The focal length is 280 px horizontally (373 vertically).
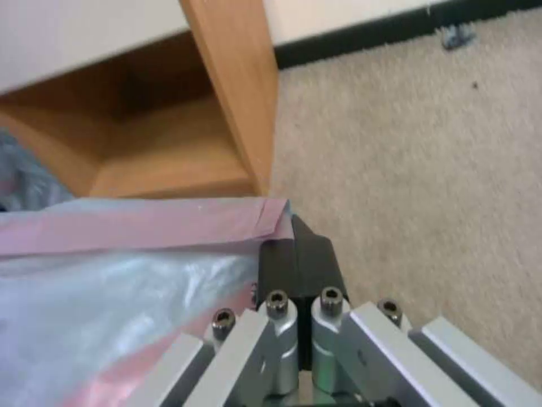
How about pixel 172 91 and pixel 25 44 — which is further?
pixel 172 91

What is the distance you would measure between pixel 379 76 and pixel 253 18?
0.31 meters

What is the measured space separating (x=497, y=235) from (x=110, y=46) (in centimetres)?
60.3

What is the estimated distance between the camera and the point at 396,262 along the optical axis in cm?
44.3

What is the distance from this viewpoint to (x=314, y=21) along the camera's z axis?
69.3 cm

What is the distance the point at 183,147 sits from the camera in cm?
57.8

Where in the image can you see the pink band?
[141,226]

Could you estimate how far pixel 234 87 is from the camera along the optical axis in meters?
0.43

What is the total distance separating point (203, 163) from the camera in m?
0.54

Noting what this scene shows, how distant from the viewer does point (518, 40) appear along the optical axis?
1.911 ft

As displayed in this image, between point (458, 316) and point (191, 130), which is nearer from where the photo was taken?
point (458, 316)

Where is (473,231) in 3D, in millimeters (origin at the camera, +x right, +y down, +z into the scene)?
(322, 33, 436)

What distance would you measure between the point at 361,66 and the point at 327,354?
67.3 cm

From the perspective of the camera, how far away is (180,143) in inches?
23.01

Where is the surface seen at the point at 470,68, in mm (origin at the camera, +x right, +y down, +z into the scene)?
(424, -217, 584)

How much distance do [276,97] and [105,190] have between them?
1.377 feet

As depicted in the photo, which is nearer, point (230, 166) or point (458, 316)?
point (458, 316)

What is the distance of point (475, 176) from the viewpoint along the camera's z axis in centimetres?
47.6
